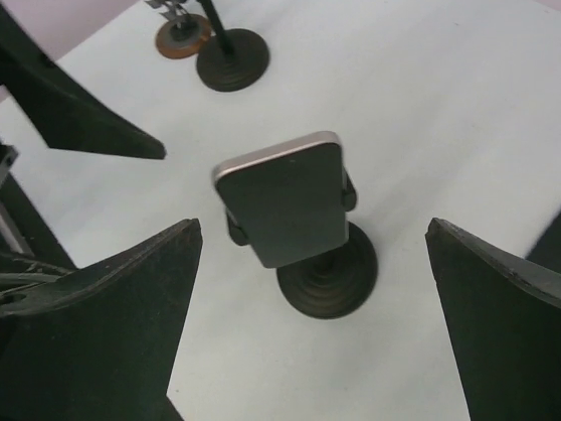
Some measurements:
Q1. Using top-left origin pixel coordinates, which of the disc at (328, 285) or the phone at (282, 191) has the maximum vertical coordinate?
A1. the disc

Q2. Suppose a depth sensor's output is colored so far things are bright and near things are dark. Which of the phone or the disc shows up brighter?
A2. the disc

